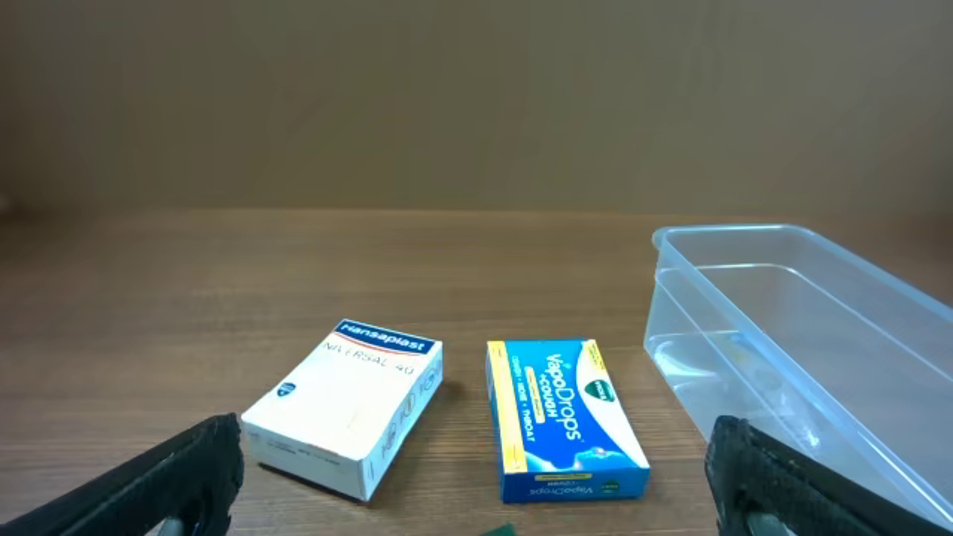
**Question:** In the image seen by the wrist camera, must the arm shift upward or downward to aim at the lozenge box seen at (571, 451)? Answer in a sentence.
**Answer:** Move the hand down.

